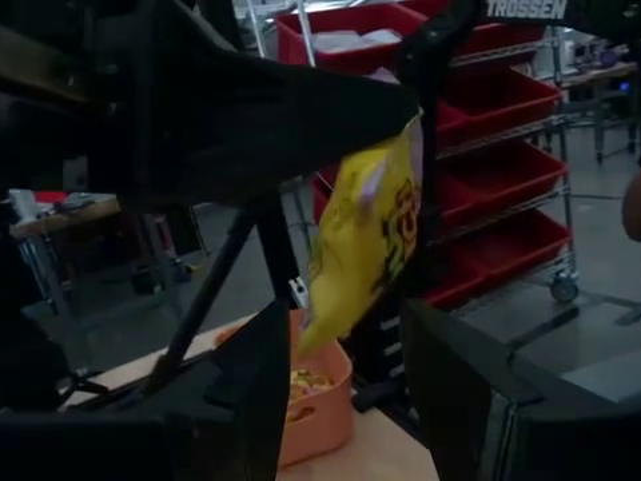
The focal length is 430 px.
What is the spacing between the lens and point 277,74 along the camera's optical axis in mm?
125

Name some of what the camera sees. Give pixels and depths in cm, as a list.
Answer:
- packet (367,234): 11.2 cm
- orange bin (319,398): 40.9 cm

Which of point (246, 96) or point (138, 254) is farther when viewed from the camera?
point (138, 254)

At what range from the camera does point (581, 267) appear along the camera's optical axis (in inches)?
100.30

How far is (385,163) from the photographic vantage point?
0.117 m

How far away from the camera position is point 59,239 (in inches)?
122.46

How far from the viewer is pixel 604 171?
13.820 feet

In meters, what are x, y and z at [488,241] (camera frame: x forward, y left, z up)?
(2.096, -0.797, -0.003)

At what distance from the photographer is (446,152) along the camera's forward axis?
1.781 meters

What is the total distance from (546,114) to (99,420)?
2269 millimetres

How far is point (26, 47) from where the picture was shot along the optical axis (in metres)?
0.097

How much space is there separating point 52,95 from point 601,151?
573.1cm

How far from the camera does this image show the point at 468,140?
5.969ft

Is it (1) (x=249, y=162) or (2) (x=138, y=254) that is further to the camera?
(2) (x=138, y=254)

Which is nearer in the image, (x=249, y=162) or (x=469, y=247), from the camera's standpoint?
(x=249, y=162)

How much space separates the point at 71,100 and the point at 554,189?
2261 millimetres

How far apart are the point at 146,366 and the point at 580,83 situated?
5.410 metres

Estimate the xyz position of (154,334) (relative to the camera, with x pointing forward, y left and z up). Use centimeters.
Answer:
(263.2, 103.4, -58.5)
